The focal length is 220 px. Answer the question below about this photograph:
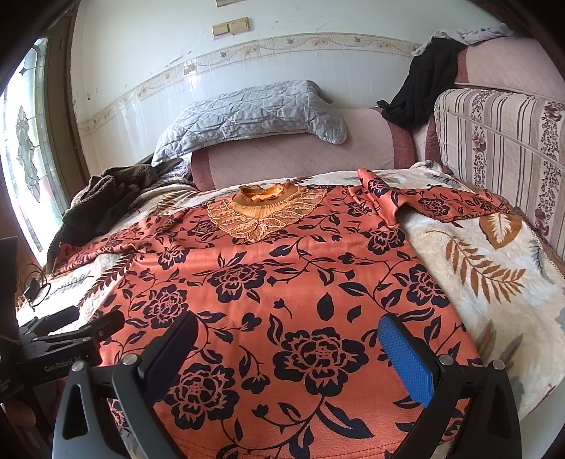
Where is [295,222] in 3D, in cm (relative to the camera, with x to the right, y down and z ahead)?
(1.6, -4.6, 38.8)

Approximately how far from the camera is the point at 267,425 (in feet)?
0.412

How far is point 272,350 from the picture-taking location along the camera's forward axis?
0.184m

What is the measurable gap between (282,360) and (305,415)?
0.181 feet

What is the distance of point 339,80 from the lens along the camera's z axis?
709 millimetres

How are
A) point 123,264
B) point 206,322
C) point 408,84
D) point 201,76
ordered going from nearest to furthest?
point 206,322 → point 123,264 → point 408,84 → point 201,76

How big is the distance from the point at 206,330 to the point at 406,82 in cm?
97.2

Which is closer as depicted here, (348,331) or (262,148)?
(348,331)

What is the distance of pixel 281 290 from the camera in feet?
0.788

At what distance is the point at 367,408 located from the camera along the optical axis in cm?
12.6

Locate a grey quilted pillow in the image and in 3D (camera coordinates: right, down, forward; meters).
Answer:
(254, 109), at (-0.094, -0.410, 0.542)

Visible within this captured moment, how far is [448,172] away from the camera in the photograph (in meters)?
0.558

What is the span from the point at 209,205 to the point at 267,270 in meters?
0.328

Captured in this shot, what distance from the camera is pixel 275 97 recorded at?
551 millimetres

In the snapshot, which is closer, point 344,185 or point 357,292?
point 357,292

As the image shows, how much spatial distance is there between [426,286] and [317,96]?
24.80 inches

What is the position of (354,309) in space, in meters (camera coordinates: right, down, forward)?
(0.070, 0.063, 0.211)

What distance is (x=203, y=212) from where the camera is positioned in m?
0.491
